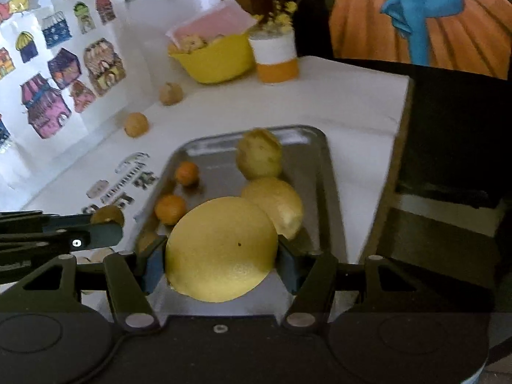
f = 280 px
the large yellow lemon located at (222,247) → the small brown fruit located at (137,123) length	40.7 cm.
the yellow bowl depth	48.7 cm.
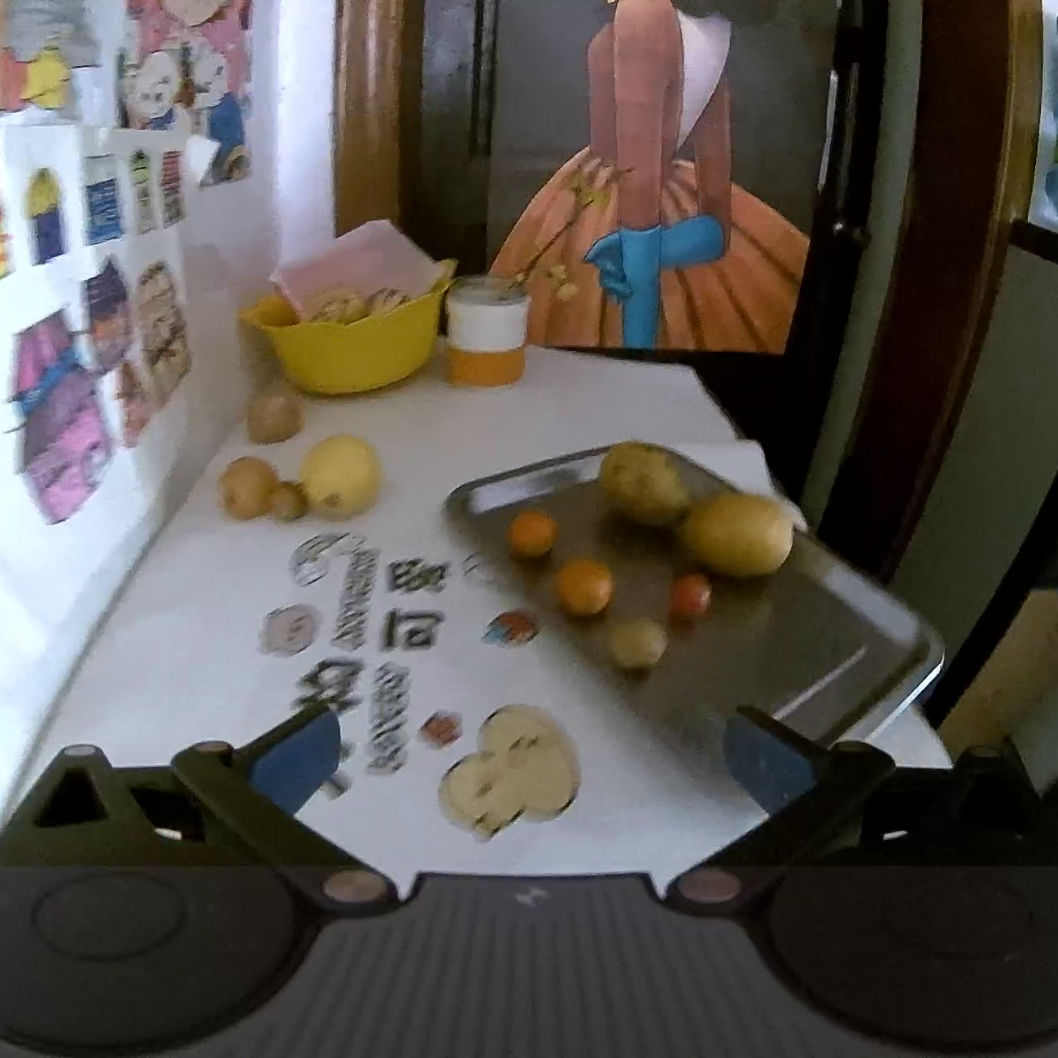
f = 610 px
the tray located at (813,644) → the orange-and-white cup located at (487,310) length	40.8 cm.
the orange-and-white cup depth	53.2 cm.
